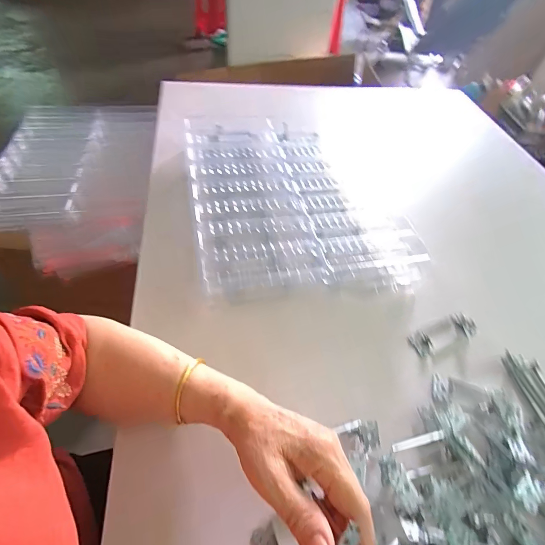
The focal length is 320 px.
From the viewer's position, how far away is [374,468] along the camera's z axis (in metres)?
0.355

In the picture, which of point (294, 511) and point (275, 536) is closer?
point (294, 511)

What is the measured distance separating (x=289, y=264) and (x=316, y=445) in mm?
266

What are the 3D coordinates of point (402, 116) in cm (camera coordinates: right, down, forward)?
(38.9, -46.8, 96.5)

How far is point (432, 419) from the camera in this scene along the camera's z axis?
0.381 meters

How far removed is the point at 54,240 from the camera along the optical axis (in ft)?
2.147

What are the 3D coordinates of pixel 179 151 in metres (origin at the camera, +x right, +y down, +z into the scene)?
(-0.199, -0.260, 0.690)

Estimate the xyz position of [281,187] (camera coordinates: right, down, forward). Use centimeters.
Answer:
(1.7, -15.4, 58.0)

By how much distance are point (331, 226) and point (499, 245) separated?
28.01 inches

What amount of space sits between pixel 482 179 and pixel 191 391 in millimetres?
995

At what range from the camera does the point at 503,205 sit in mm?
911

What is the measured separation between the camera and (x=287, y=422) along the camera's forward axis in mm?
269

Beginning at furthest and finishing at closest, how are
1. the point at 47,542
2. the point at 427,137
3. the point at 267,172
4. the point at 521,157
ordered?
the point at 427,137
the point at 521,157
the point at 267,172
the point at 47,542

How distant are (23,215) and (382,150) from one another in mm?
970

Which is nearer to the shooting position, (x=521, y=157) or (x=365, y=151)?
(x=521, y=157)

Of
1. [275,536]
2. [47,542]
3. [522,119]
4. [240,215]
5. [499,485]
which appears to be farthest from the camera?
[522,119]

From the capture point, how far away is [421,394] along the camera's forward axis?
0.402 metres

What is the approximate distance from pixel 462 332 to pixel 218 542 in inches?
15.74

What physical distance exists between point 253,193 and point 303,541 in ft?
1.553

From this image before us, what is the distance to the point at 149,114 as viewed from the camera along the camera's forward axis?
850mm

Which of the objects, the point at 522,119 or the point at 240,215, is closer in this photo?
the point at 240,215

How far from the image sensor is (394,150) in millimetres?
1026

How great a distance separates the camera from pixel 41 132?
2.560 feet
